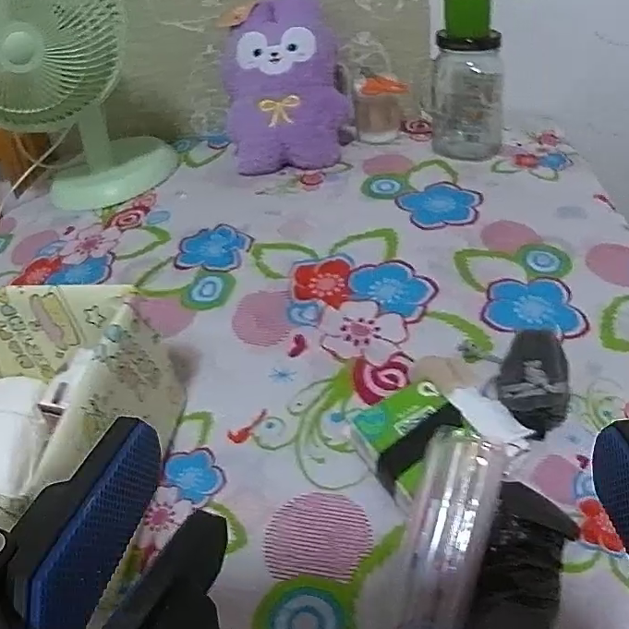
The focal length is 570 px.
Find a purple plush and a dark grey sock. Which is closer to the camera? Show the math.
Purple plush: at (284, 89), depth ≈ 60.3 cm
Dark grey sock: at (533, 375), depth ≈ 30.8 cm
Comparison: 30.8 < 60.3
Closer: dark grey sock
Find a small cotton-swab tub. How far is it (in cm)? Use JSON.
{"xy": [381, 112], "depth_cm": 66.6}
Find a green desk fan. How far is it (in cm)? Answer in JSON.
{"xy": [34, 47], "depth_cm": 45.0}
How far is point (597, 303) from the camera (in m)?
0.420
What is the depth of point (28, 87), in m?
0.476
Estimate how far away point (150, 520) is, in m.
0.288
